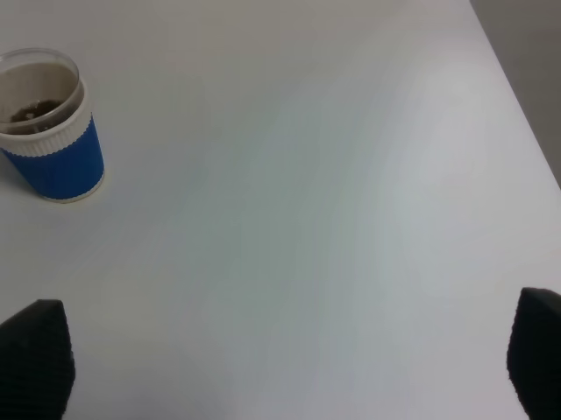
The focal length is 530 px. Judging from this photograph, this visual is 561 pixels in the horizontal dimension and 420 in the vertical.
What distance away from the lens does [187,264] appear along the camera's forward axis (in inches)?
15.09

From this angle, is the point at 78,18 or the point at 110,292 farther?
the point at 78,18

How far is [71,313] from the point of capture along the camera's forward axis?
358mm

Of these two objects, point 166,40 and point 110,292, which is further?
point 166,40

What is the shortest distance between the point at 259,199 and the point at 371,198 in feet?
0.30

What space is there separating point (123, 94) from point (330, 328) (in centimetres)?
29.8

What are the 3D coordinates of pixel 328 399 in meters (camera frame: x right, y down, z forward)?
(0.031, 0.114, 0.326)

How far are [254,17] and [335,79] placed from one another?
13.3cm

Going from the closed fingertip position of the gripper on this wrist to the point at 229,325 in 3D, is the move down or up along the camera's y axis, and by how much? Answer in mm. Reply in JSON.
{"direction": "down", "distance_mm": 45}

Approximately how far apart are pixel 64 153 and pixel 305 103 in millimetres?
224

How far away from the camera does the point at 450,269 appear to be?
0.39m

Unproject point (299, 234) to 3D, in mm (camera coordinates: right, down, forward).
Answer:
(16, 16, 402)

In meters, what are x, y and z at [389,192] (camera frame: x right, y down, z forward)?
(0.090, -0.017, 0.429)

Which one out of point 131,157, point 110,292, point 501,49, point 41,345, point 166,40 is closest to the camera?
point 41,345

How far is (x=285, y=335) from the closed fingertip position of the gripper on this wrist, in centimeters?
23.7

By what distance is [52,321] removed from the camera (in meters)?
0.11

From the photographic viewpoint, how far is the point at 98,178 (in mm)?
419

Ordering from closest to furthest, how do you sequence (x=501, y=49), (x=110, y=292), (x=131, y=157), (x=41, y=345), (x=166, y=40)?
1. (x=41, y=345)
2. (x=110, y=292)
3. (x=131, y=157)
4. (x=166, y=40)
5. (x=501, y=49)

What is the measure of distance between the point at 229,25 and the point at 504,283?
1.251ft

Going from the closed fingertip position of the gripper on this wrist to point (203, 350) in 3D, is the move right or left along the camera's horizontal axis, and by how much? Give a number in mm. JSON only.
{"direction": "left", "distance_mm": 53}

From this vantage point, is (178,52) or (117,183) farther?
(178,52)

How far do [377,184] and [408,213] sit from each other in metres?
0.04

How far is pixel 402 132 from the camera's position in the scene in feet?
1.55

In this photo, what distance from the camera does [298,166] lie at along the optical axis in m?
0.45

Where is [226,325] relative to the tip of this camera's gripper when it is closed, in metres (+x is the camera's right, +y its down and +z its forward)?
(-0.039, 0.044, 0.235)

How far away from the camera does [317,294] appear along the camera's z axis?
1.215ft

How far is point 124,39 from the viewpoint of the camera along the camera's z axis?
21.58 inches
